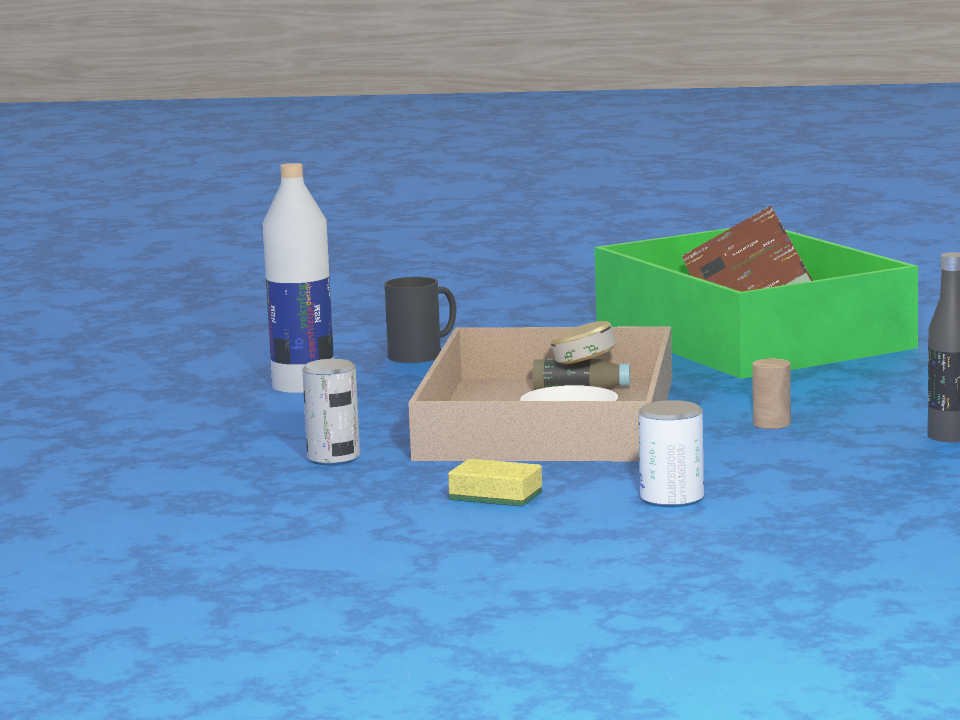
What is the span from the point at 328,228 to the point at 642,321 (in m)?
1.108

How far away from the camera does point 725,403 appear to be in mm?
3300

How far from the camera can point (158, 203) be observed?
4.928 metres

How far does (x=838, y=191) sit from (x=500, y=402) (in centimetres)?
188.0

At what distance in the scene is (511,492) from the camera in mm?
2890

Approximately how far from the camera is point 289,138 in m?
5.686

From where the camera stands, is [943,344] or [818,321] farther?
[818,321]

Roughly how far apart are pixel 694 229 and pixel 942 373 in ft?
4.705

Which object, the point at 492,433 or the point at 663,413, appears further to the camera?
the point at 492,433

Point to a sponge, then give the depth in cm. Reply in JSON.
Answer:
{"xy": [495, 482], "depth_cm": 289.5}

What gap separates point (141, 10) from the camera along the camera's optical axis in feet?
20.858

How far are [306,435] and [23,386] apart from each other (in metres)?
0.616

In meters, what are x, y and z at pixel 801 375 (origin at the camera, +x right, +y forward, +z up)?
(0.443, 3.428, -0.021)

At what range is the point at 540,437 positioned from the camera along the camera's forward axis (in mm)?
3062

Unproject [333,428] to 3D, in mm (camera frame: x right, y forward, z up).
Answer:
(-181, 3070, -85)

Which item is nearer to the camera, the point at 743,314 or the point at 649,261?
the point at 743,314

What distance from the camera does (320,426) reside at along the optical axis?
3071 mm

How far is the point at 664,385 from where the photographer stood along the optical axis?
3.276 meters
